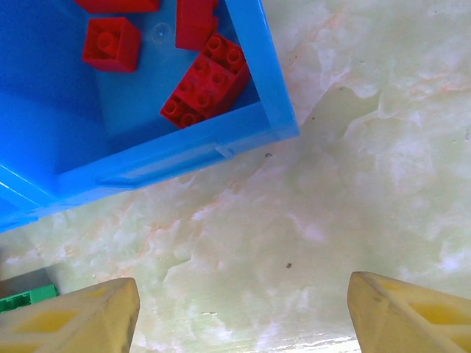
Query: From the wrist camera's view, which side of the red lego near (x=113, y=38) faces toward the gripper: right or left?
Result: right
Query: Should the camera swing right or left to carry the red lego near (x=113, y=38) away from the centre of the view?
Result: right
